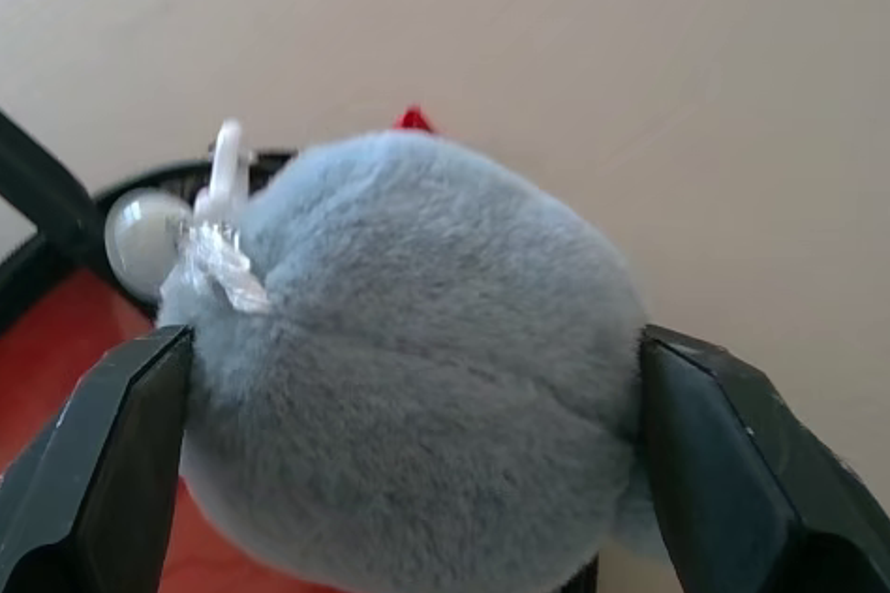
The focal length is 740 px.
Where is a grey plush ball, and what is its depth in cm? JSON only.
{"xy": [410, 440], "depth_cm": 11.1}
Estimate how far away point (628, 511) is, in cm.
11.6
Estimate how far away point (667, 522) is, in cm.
10.4
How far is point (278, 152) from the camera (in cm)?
21.3
